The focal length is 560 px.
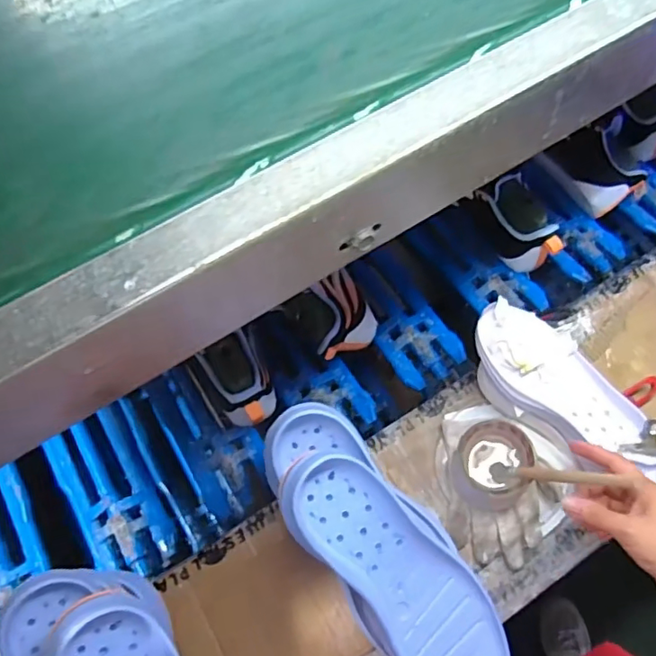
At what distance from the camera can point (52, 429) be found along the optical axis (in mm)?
357

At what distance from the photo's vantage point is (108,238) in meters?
0.34

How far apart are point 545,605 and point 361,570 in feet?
3.19

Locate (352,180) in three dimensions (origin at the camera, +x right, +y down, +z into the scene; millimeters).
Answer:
(16, -86, 334)

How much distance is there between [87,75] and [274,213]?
7.19 inches

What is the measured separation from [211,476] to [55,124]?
43.5 cm

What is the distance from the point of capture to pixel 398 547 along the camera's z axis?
0.49m

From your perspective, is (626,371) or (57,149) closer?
(57,149)

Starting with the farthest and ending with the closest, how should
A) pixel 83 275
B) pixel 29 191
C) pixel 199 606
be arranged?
1. pixel 199 606
2. pixel 29 191
3. pixel 83 275

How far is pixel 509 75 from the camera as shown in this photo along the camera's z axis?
13.95 inches

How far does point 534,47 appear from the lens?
0.36 m

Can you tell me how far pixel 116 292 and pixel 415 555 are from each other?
34.3 cm

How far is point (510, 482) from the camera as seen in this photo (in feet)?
1.81

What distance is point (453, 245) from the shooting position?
791 mm

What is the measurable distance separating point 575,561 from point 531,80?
0.47 metres

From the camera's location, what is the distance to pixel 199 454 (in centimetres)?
71.6

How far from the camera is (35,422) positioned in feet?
1.14

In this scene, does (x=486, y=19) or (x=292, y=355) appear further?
(x=292, y=355)

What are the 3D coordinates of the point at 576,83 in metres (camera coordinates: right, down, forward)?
(0.172, -0.168, 0.375)

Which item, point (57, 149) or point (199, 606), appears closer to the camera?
point (57, 149)

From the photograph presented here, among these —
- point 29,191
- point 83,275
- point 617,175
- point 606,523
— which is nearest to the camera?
point 83,275

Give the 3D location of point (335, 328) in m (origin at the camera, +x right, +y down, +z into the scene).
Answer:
(0.011, 0.003, 0.690)

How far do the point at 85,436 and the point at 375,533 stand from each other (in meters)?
0.44
